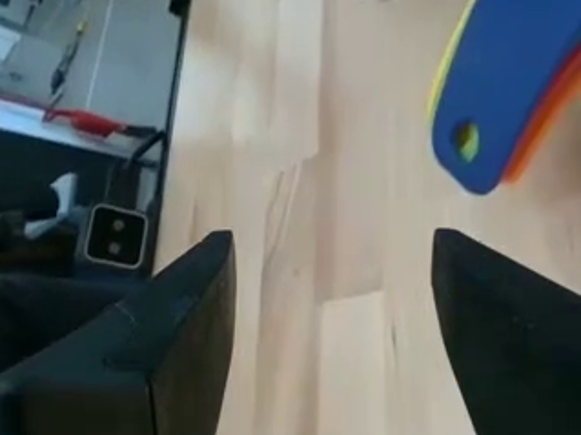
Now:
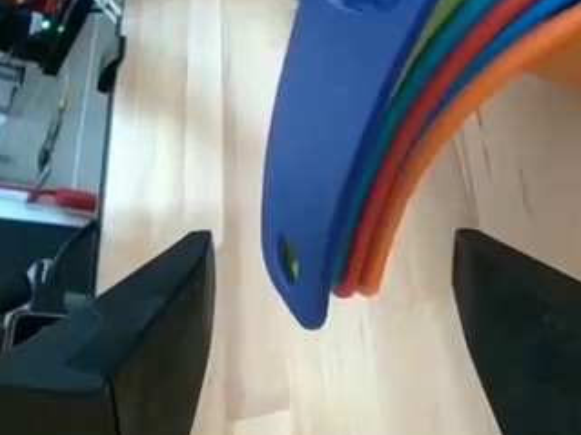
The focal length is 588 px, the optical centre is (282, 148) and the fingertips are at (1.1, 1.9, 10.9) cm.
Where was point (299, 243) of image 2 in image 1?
[480, 127]
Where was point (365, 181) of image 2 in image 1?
[549, 87]
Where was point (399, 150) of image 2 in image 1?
[574, 65]
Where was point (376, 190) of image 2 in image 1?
[553, 95]
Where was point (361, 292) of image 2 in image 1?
[506, 181]
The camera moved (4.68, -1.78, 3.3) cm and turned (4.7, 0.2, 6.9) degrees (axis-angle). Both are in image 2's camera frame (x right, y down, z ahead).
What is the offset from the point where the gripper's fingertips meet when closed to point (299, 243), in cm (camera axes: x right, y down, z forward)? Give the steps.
Match in image 1: (480, 127)
Lens distortion: small
Corrected for the turn = (480, 127) rotated by (-4.7, -0.2, -6.9) degrees = (476, 152)
Disparity in x = 476 - 299 = 177 px
Pixels from centre = 476 - 282 = 194 px
Depth = (focal length * move right - pixels from centre * move ahead) / disparity = (588 * 4.68 - 194 * 3.3) / 177 = (2751.84 - 640.2) / 177 = 2111.64 / 177 = 11.9 cm
Right of the camera = (x - centre x) * depth / focal length = (299 - 282) * 11.9 / 588 = 0.3 cm
Down from the camera = (y - centre y) * depth / focal length = (243 - 148) * 11.9 / 588 = 1.9 cm
Offset = (right, down, depth) - fingertips = (0.3, 1.9, 11.9) - (1.1, 1.9, 10.9) = (-0.8, 0.0, 1.0) cm
Between the fingers? maybe
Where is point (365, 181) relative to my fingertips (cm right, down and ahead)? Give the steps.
Match in image 1: (549, 87)
Lens distortion: small
Corrected for the turn = (549, 87) rotated by (-4.7, -0.2, -6.9) degrees = (538, 104)
Disparity in x = 538 - 365 = 173 px
Pixels from centre = 538 - 282 = 256 px
Depth = (focal length * move right - pixels from centre * move ahead) / disparity = (588 * 4.68 - 256 * 3.3) / 173 = (2751.84 - 844.8) / 173 = 1907.04 / 173 = 11.0 cm
Right of the camera = (x - centre x) * depth / focal length = (365 - 282) * 11.0 / 588 = 1.6 cm
Down from the camera = (y - centre y) * depth / focal length = (181 - 148) * 11.0 / 588 = 0.6 cm
Offset = (right, down, depth) - fingertips = (1.6, 0.6, 11.0) - (1.1, 1.9, 10.9) = (0.5, -1.3, 0.1) cm
Between the fingers? maybe
